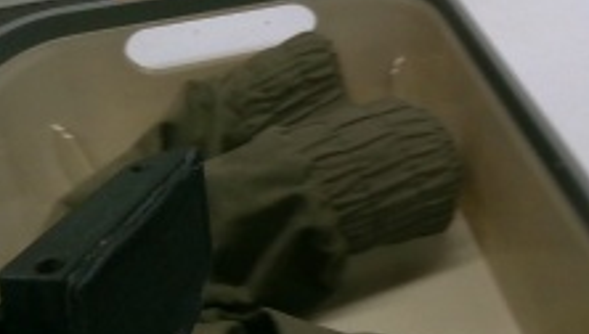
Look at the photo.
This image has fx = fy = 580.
Please determine how far apart the surface at (258,115) and the surface at (340,226) are. Use cm. Roughly is fine. Answer in JSON. -> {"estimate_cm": 7}
Which is farther out, the surface at (555,25) or the surface at (51,75)? Answer in JSON. -> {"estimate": "surface at (555,25)"}
How far into the scene is the surface at (229,35), counting from the camera, in cm? Roughly is fine. Answer in JSON. -> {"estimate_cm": 28}
Which one's further back, the surface at (340,226) or the surface at (314,303)? Answer in JSON. -> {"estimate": "surface at (314,303)"}
Compute the depth of the surface at (258,115) in camera coordinates. Use cm. Roughly is fine. Answer in JSON. -> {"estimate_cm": 24}
how far away is the surface at (370,237) from the camera in this shot
Use cm. Roughly is fine. Answer in JSON. -> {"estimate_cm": 21}
how far is the surface at (555,25) from the surface at (314,303) in real life
Use cm. Roughly is fine. Answer in JSON. -> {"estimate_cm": 25}
